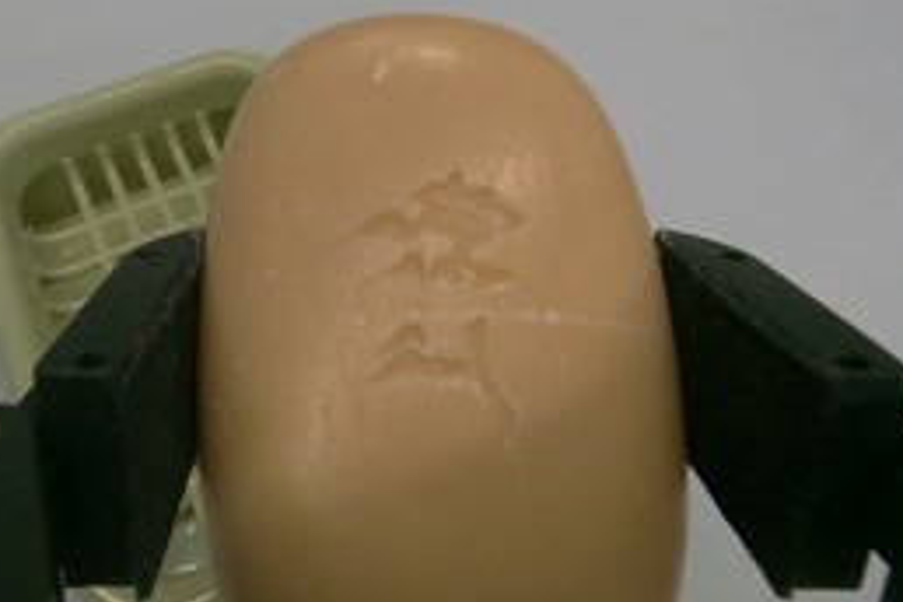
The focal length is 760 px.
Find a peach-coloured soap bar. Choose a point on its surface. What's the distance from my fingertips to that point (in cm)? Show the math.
Where the fingertips would meet: at (415, 292), depth ≈ 11.4 cm
Peach-coloured soap bar: at (446, 446), depth ≈ 7.2 cm
Forward = object depth - fingertip depth = 7.2 - 11.4 = -4.2 cm
Right of the fingertips ≈ 0.0 cm
Down from the fingertips ≈ 1.2 cm
Straight-line distance = √(forward² + right² + down²) = √((-4.2)² + 0.0² + 1.2²) = 4.4 cm
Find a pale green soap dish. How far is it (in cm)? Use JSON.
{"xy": [85, 180], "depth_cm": 18.9}
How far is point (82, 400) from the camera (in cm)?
6.6
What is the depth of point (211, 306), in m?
0.085
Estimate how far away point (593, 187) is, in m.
0.086
